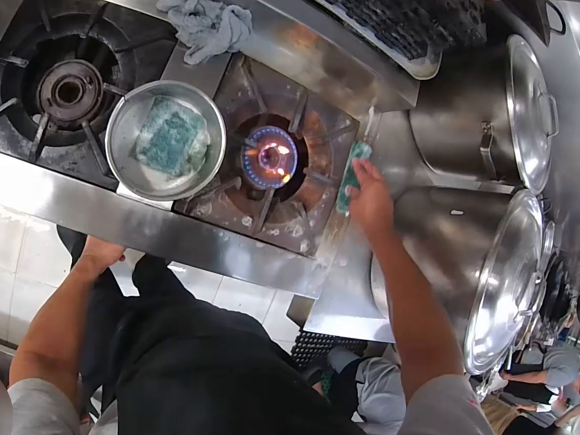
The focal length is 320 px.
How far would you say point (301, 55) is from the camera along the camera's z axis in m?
0.56

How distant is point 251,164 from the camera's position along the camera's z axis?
60.2cm

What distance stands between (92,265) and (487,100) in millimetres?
809

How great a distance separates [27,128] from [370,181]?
601 millimetres

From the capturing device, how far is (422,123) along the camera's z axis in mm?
716

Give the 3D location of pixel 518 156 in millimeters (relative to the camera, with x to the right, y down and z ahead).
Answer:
(461, -117, 502)

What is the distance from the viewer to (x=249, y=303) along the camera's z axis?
142.5cm

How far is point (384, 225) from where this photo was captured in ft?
1.82

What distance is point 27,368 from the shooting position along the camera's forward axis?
0.24m

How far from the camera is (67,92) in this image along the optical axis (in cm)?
42.3

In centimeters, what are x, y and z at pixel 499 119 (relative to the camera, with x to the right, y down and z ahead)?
(43.3, -19.1, 51.7)

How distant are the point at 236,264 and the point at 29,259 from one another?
0.99 metres

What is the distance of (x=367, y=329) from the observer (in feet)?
2.61

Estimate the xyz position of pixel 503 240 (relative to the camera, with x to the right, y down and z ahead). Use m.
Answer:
(0.391, 0.038, 0.480)

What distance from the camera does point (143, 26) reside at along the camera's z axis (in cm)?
41.3
